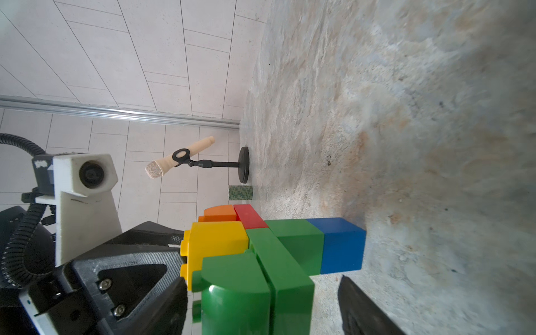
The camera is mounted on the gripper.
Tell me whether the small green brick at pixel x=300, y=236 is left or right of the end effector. Going by the photo, right.
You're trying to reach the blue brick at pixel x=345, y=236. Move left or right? Looks like right.
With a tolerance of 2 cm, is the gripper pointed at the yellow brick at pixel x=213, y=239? No.
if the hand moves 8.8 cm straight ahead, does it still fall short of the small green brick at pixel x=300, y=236 No.
